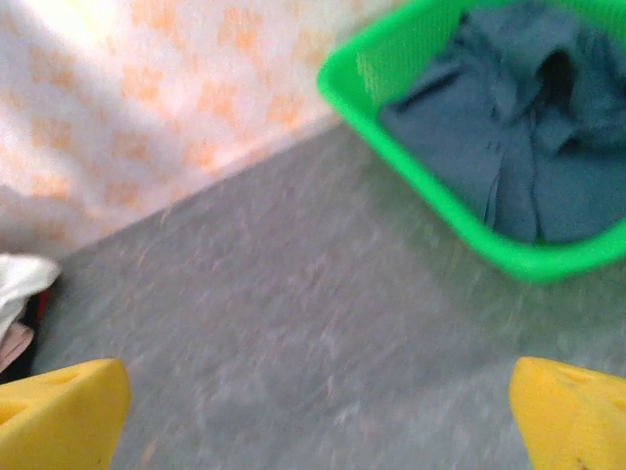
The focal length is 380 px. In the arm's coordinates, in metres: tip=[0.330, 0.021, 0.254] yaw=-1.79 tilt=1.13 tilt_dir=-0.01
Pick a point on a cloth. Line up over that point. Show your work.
Cloth: pixel (514, 115)
Going straight down, the gripper lands at: (449, 464)
Error right in the picture ≈ 0.128 m
Error up in the picture ≈ 0.299 m
Picture right, in the arm's axes = (cos(yaw), sin(yaw)) = (cos(-1.79), sin(-1.79)) = (-0.217, -0.976)
Picture up, in the arm's axes = (-sin(yaw), cos(yaw)) = (0.976, -0.217)
Move = error right · picture right + error up · picture up = 0.128 · (-0.217, -0.976) + 0.299 · (0.976, -0.217) = (0.264, -0.190) m
Target = tip + move = (0.330, 0.021) + (0.264, -0.190) = (0.594, -0.169) m
Distance to move = √(0.264² + (-0.190)²) = 0.325 m
Lined up before the move (within 0.02 m)? 0.325 ≥ 0.02, so no
